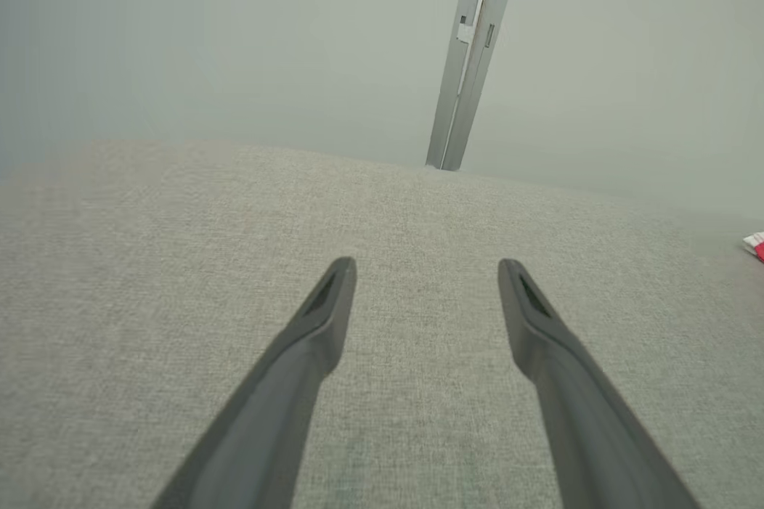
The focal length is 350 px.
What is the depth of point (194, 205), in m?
0.26
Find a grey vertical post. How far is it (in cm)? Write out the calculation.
Location: (470, 83)
Edges: (442, 76), (482, 87)
Span in the image = sqrt((482 - 442)^2 + (87 - 76)^2) = 41 px
True span ≈ 7.5 cm
Distance = focal length * true span / span in the image = 350 * 7.5 / 41 = 64.0 cm
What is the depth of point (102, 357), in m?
0.16
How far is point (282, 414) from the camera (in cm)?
6.3
